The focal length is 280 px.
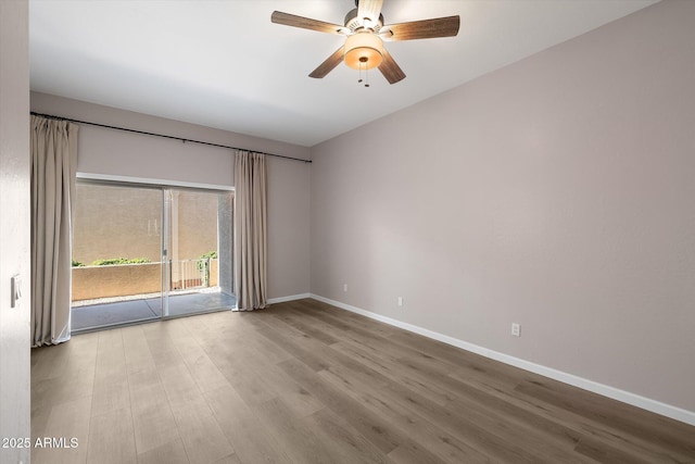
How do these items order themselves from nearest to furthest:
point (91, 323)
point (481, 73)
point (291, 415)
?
point (291, 415) → point (481, 73) → point (91, 323)

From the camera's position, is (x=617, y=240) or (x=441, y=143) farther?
(x=441, y=143)

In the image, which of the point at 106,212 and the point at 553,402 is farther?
the point at 106,212

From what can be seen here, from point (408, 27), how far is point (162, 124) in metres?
3.98

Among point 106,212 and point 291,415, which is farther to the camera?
point 106,212

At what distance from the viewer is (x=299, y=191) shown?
5.75m

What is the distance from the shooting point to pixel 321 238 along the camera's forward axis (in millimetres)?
5543

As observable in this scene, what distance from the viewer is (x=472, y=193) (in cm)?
325

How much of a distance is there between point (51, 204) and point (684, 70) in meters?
6.26

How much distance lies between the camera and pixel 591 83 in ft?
8.06

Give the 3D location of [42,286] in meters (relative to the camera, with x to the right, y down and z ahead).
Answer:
(-3.67, 0.65, 3.43)

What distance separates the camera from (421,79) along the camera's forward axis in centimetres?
323

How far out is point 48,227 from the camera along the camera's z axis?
11.3 feet

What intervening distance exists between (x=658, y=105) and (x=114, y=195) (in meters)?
6.09

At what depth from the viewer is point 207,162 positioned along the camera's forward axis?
185 inches

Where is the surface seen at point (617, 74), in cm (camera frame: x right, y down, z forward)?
(222, -129, 234)

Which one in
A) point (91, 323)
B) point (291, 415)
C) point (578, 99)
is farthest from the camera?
point (91, 323)

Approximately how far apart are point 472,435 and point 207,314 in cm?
410

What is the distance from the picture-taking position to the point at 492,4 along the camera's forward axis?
2162 millimetres

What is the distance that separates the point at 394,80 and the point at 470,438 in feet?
9.38

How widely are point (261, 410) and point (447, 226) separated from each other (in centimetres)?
270

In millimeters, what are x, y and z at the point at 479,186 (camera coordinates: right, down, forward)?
(1481, -512, 3193)

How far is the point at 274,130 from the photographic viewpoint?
4922mm
